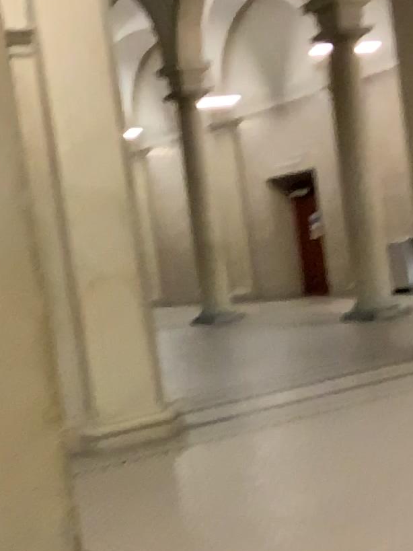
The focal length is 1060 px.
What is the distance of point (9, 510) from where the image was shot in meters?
3.21

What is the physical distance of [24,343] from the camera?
327 centimetres

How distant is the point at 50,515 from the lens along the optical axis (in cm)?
328

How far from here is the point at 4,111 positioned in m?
3.28

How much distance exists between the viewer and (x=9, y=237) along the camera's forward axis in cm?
326
